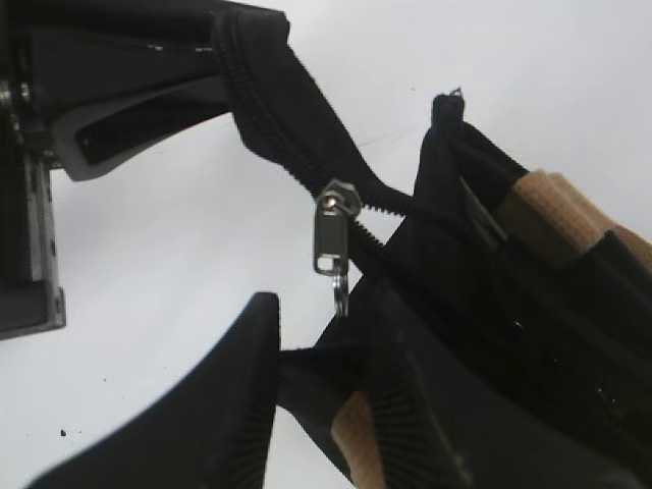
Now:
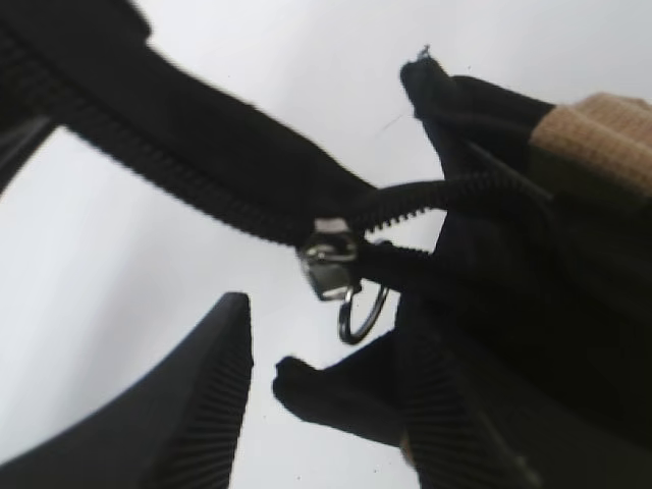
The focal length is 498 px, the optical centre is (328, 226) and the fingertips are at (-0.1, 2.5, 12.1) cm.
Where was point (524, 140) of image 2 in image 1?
[509, 184]
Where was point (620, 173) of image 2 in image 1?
[568, 230]
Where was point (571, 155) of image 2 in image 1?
[538, 206]
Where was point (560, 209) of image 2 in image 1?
[510, 250]
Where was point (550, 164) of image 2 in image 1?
[520, 210]
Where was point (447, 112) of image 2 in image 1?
[460, 141]
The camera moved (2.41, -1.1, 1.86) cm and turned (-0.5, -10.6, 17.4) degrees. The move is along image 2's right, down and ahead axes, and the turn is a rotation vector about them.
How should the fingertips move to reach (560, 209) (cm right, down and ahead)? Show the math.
Same point in image 1: (510, 250)
Lens distortion: small
Without the rotation = (510, 250) rotated by (0.5, 10.6, -17.4) degrees = (620, 172)
Shift in x = 620 - 560 = 60 px
Pixels from centre = 620 - 328 = 292 px
Depth = (focal length * move right - pixels from centre * move ahead) / shift = (498 * 2.41 - 292 * 1.86) / 60 = (1200.18 - 543.12) / 60 = 657.06 / 60 = 11.0 cm
Right of the camera = (x - centre x) * depth / focal length = (560 - 328) * 11.0 / 498 = 5.1 cm
Down from the camera = (y - centre y) * depth / focal length = (209 - 226) * 11.0 / 498 = -0.4 cm
From the fingertips = (right, down, depth) - fingertips = (5.1, -0.4, 11.0) - (-0.1, 2.5, 12.1) = (5.2, -2.9, -1.1) cm
Is that point where the fingertips would close? no
